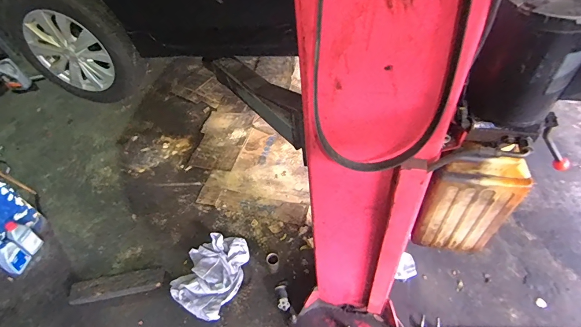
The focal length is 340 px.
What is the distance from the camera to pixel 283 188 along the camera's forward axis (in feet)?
6.970

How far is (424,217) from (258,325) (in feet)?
3.380

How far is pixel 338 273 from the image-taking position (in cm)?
130.5

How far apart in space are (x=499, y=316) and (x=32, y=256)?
2461 millimetres

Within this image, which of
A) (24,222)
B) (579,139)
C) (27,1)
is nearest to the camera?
(27,1)

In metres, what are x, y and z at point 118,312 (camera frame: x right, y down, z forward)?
(-0.847, 0.731, 1.627)

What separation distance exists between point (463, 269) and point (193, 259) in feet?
4.575

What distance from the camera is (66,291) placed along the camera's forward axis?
1.727 meters

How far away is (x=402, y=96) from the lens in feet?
2.065

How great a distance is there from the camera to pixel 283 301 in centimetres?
160.6

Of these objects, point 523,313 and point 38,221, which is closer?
point 523,313

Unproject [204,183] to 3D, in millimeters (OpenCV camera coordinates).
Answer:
(-562, 128, 2189)

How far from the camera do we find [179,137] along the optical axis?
8.252ft

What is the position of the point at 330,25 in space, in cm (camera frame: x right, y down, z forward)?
(6.4, -22.3, 55.3)

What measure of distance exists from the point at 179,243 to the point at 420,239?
1.372 m

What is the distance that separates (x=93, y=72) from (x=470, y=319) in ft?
7.250

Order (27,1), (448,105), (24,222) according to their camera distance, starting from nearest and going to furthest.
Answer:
(448,105), (27,1), (24,222)

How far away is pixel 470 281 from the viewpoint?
1696 mm

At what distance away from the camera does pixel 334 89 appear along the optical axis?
64.2 centimetres

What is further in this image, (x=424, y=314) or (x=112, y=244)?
(x=112, y=244)

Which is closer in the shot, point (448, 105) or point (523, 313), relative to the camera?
point (448, 105)

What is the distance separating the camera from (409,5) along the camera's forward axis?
50.7cm

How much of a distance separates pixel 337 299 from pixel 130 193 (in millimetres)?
1475
